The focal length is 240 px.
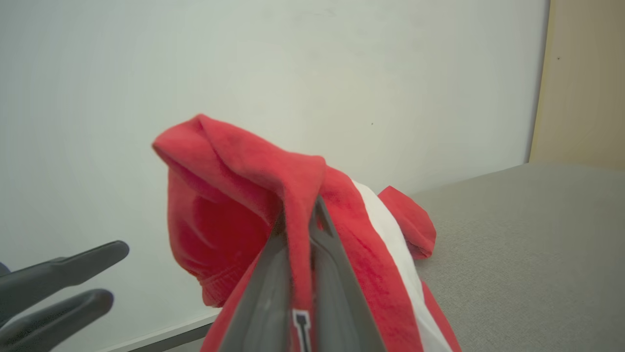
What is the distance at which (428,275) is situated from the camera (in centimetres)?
34.0

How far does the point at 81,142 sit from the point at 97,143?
0.027m

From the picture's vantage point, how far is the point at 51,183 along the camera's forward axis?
468mm

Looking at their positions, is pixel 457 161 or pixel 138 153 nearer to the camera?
pixel 138 153

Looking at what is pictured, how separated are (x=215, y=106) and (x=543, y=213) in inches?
27.53

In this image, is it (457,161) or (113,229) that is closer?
(113,229)

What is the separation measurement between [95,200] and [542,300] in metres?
0.788

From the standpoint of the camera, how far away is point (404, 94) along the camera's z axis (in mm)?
688

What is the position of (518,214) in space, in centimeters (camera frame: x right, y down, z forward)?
(38.9, 3.7, 44.4)

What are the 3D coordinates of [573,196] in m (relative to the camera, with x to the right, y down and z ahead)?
(0.531, 0.003, 0.465)

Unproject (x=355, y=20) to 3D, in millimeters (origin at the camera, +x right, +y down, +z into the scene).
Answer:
(104, -433, 587)

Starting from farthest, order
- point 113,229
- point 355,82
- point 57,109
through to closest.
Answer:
point 355,82
point 113,229
point 57,109

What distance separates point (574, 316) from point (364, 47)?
2.138ft

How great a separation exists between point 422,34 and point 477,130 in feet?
1.249

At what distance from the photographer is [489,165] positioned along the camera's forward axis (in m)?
0.879

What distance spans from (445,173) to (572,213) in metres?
0.423

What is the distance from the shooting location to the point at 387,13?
0.604 m

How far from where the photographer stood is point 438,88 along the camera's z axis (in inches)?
28.06

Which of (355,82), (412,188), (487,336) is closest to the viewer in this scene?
(487,336)

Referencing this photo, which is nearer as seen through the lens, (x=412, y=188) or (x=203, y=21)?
(x=203, y=21)

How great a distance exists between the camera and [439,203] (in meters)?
0.552

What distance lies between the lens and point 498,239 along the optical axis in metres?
0.386

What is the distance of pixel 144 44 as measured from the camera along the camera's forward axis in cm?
46.3
